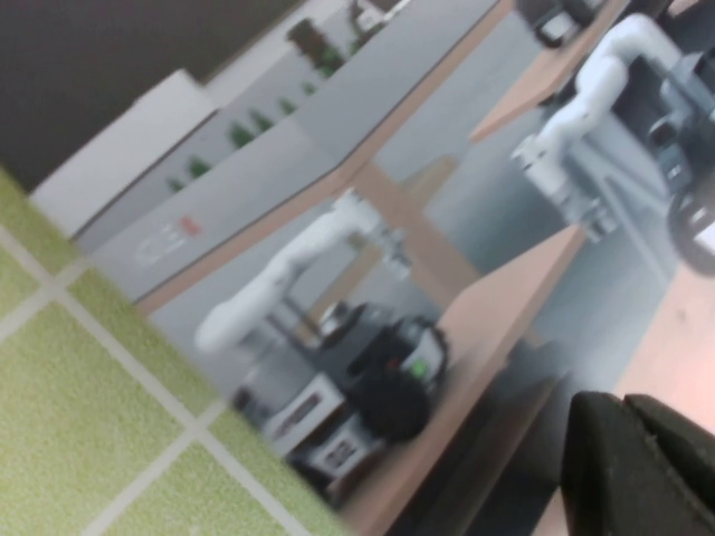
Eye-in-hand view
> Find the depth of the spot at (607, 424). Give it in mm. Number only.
98
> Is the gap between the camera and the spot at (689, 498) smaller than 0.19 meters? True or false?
true
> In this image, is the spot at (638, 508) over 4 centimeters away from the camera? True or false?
true
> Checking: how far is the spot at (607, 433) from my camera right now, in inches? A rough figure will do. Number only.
4
